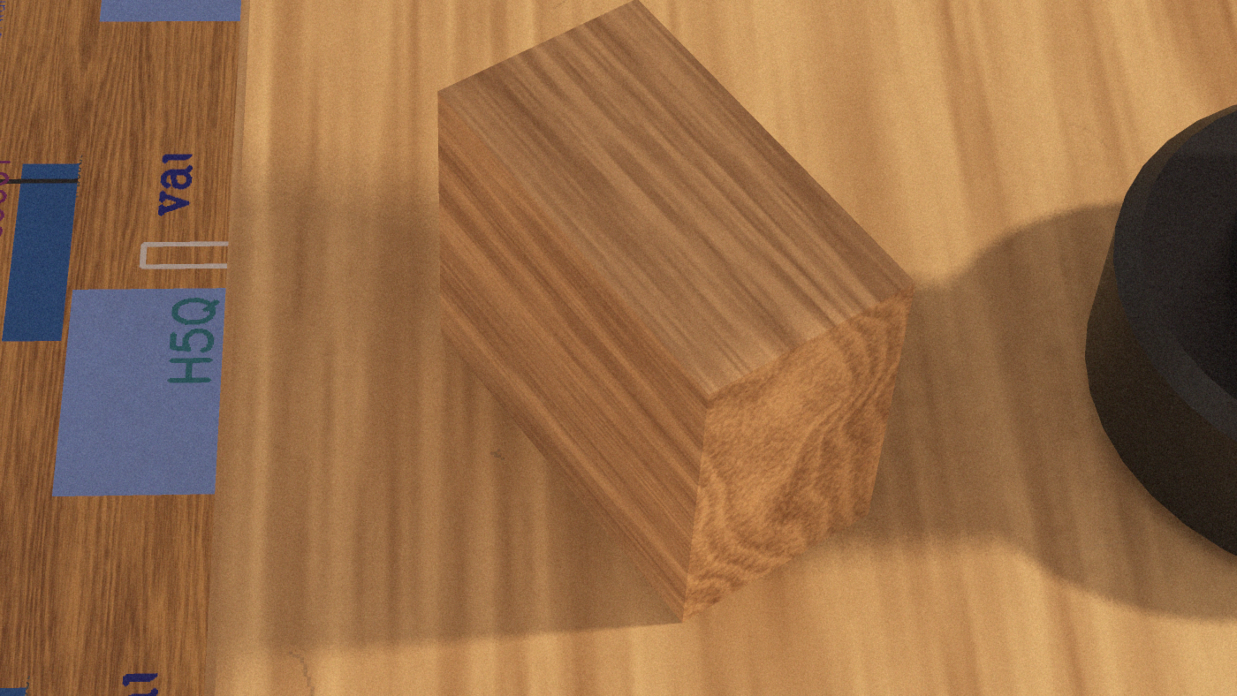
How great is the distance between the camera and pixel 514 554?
45.4 cm

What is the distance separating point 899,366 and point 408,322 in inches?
3.52

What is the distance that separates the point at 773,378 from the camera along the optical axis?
0.406m

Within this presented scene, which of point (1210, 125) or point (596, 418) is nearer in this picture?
point (596, 418)

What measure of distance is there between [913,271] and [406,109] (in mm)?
103

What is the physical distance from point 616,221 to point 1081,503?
0.105 meters

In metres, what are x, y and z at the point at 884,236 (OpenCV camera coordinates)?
(0.050, -0.021, 0.502)

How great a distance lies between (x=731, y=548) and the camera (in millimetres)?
438

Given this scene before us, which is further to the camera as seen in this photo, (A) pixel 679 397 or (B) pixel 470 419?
(B) pixel 470 419

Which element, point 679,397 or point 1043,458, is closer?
point 679,397

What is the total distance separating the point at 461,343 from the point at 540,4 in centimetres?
9.2

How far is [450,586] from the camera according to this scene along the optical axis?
449 millimetres

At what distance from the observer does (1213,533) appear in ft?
1.492

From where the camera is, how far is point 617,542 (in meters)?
0.455

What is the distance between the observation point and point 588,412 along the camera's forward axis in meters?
0.440

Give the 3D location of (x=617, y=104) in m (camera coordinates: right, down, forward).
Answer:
(0.000, -0.040, 0.433)

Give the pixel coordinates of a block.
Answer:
[665, 304]

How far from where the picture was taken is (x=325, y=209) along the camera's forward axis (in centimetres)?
50.0
